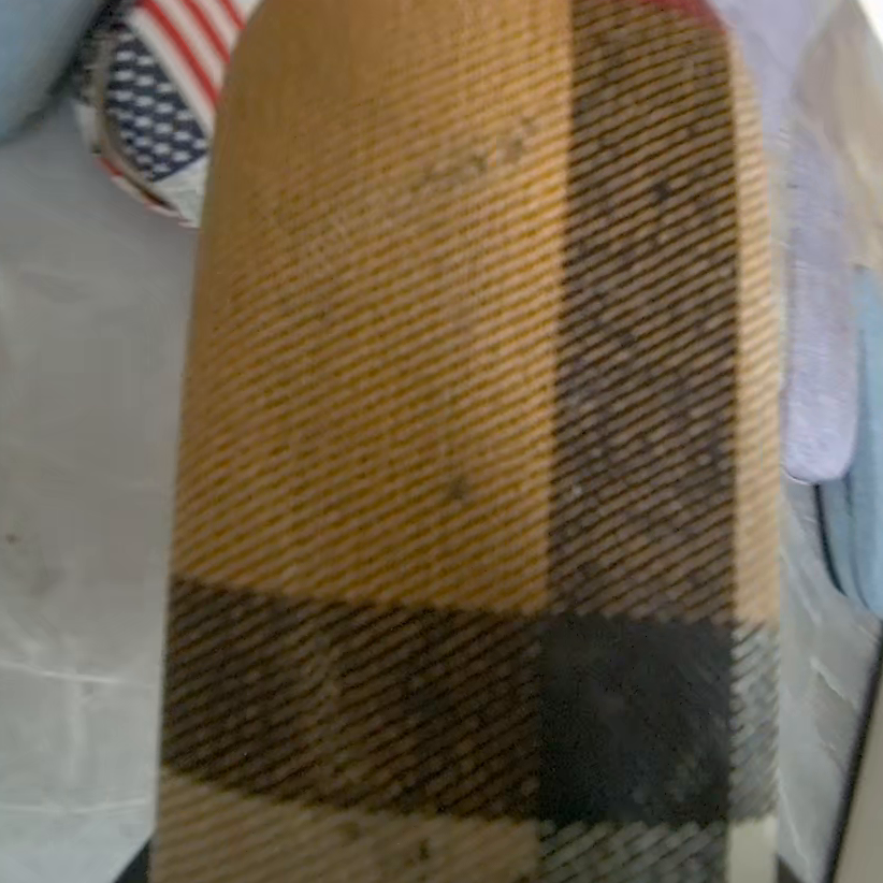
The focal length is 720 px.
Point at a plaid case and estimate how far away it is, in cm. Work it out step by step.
Pixel: (472, 457)
Edges: (181, 430), (779, 435)
Apparent span = √((779 - 181)² + (435 - 430)²) = 598 px
True span ≈ 5.7 cm
Distance = focal length × true span / apparent span = 720 × 5.7 / 598 = 6.9 cm
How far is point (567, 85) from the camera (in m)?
0.070
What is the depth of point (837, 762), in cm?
34.4
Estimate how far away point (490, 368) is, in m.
0.065
